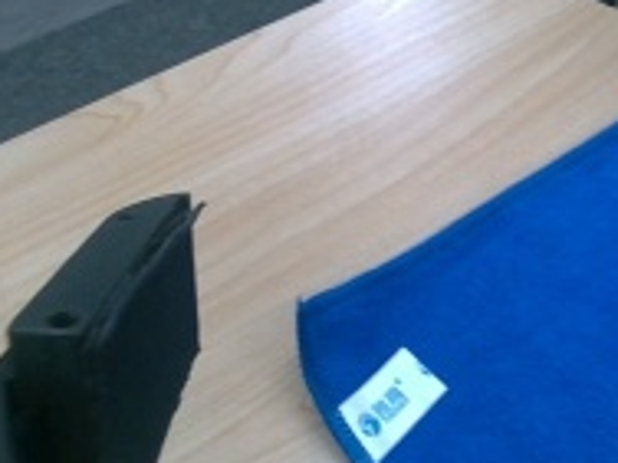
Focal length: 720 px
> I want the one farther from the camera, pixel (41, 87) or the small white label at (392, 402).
pixel (41, 87)
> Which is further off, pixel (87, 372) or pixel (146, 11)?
pixel (146, 11)
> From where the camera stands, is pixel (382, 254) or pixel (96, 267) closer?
pixel (96, 267)
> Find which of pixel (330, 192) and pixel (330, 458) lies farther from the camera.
pixel (330, 192)
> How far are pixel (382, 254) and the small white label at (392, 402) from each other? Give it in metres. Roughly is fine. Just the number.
0.06
